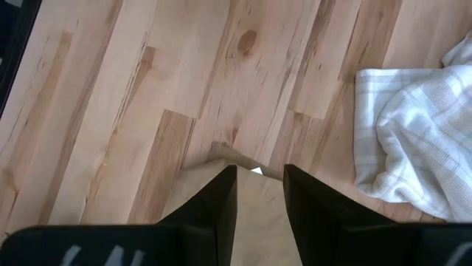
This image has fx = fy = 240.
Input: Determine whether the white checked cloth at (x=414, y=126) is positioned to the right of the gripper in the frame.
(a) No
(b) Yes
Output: (b)
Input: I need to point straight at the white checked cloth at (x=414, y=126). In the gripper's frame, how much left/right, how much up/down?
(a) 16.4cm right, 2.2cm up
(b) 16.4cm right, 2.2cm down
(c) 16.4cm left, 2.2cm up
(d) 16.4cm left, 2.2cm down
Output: (b)
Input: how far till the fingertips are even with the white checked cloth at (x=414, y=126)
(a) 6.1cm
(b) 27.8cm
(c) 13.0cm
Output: (c)
